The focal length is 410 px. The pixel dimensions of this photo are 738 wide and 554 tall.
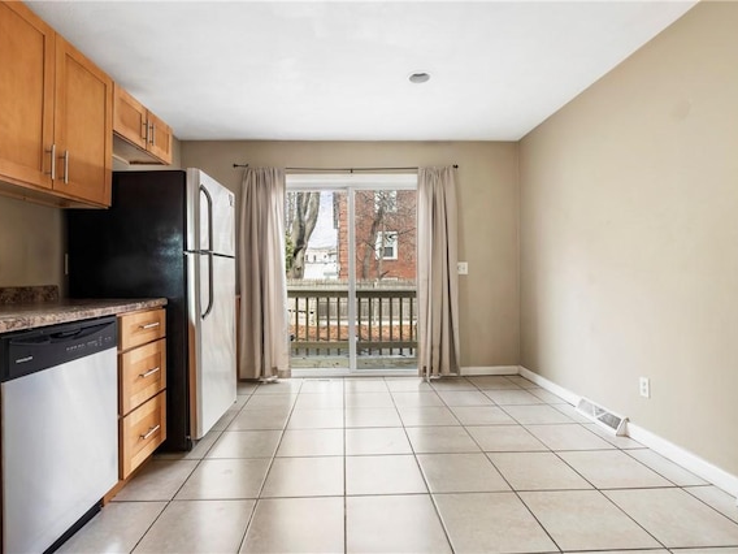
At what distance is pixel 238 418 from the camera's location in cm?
305

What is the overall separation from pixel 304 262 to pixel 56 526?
323 centimetres

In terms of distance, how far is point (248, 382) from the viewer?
4.04m

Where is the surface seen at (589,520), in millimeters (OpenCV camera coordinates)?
(938, 1042, 1799)

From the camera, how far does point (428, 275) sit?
4180mm

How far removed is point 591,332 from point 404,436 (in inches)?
63.4

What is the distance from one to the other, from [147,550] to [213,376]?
118 centimetres

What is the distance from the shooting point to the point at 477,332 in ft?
14.2

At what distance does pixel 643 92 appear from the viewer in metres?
2.55

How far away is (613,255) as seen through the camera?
2853 mm

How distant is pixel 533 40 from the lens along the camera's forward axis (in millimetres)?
2432

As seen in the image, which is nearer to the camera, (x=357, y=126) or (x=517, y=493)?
(x=517, y=493)

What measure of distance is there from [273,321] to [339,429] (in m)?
1.56

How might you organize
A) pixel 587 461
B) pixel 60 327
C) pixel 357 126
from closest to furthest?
pixel 60 327 < pixel 587 461 < pixel 357 126

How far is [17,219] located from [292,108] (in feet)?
6.65

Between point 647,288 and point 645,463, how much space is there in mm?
1000

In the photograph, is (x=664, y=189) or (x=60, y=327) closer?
(x=60, y=327)

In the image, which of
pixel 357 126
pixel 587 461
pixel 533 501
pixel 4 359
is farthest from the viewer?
pixel 357 126

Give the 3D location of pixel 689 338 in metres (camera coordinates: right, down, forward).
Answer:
(1.70, 0.33, 2.26)

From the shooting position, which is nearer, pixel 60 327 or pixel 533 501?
pixel 60 327

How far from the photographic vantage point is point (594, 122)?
3.04 meters

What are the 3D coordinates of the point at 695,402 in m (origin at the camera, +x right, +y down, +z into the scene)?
(1.71, 0.66, 2.23)

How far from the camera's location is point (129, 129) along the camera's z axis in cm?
259
